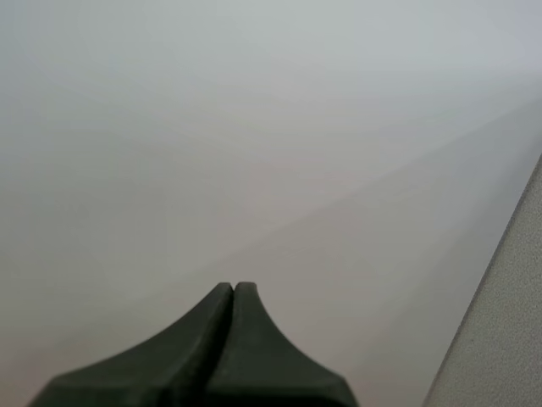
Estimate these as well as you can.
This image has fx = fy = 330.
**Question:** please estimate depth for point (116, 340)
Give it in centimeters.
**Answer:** approx. 48 centimeters

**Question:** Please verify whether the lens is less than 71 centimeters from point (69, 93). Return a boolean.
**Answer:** true

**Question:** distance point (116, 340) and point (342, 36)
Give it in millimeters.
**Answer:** approx. 503 millimeters

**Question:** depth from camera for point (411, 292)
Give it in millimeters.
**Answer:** approx. 497 millimeters

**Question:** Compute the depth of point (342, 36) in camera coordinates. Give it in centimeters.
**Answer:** approx. 35 centimeters

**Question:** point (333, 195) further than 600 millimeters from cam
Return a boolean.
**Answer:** false

